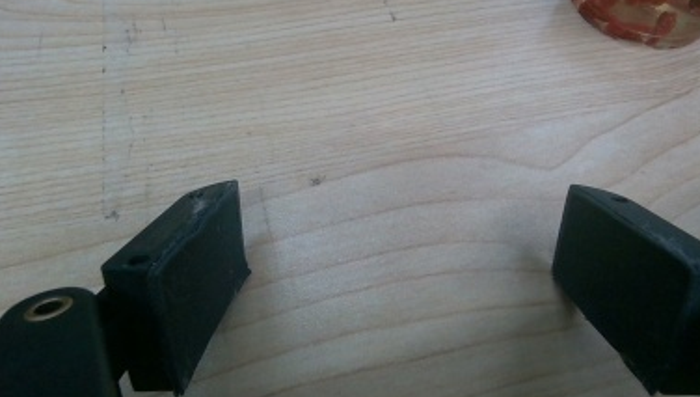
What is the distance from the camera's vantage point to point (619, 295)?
71 millimetres

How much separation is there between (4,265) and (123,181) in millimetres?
35

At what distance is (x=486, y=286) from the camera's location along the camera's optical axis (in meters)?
0.10

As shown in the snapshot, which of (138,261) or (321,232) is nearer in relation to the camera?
(138,261)

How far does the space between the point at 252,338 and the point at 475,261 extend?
5.9 centimetres

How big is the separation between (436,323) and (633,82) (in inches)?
4.07

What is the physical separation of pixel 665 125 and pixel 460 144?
6.4cm

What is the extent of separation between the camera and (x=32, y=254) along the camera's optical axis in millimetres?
110

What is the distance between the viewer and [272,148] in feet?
0.40

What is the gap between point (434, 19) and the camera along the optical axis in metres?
0.14

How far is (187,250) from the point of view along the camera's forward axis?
0.07 metres

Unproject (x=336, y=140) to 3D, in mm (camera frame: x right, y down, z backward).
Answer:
(-4, -17, -122)

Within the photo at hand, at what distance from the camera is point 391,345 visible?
96 mm

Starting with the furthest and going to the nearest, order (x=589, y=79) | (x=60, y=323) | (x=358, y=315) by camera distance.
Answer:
(x=589, y=79) → (x=358, y=315) → (x=60, y=323)

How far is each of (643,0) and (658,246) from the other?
0.10 meters

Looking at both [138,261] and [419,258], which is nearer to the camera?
[138,261]

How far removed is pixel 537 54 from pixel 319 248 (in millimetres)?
98

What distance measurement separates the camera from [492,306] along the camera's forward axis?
0.323 ft

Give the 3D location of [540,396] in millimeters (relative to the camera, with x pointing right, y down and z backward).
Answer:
(43, 44, -89)

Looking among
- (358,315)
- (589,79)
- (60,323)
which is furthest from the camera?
(589,79)

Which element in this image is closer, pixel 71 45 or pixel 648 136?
pixel 648 136

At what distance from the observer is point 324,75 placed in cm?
13.3

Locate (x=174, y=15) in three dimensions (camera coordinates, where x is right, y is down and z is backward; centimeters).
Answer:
(-6.4, -6.7, -14.8)
